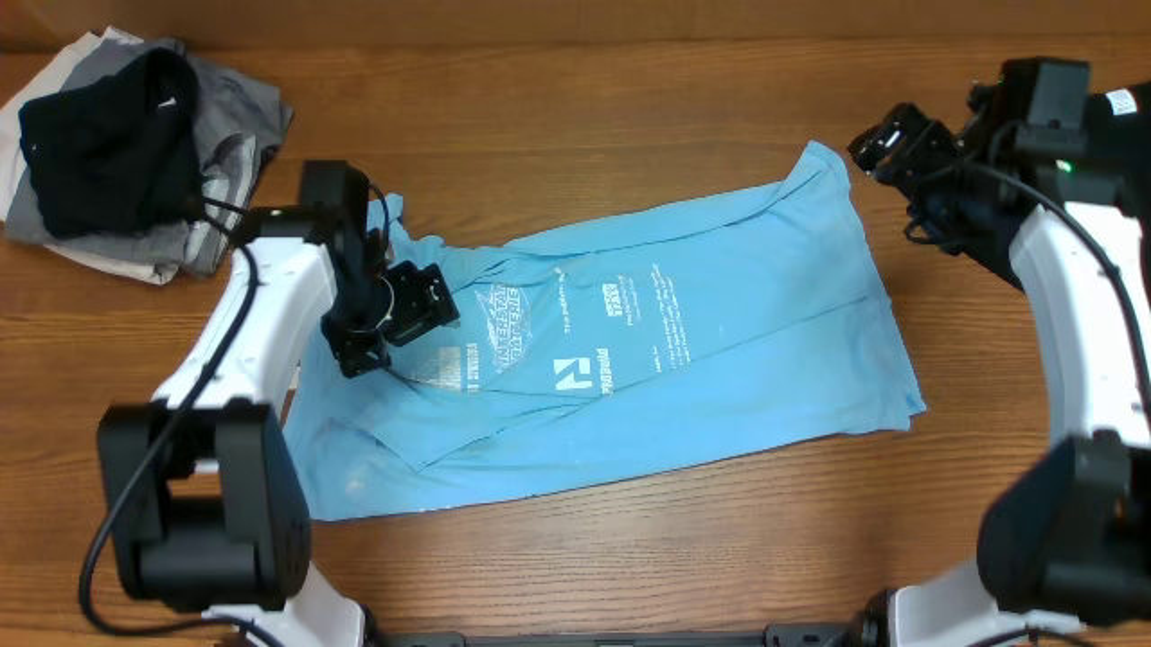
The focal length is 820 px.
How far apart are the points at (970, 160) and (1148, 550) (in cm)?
33.8
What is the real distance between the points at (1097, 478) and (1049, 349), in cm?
11.4
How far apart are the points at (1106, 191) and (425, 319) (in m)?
0.550
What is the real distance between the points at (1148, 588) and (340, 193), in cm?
62.2
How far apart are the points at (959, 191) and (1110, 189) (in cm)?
13.5
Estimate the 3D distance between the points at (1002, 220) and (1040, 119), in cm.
8.5
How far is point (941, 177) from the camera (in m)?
0.687
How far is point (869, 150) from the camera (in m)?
0.728
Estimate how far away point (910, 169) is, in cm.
71.2
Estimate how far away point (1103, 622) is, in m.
0.468
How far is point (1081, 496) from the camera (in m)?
0.423
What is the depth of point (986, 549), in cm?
50.4
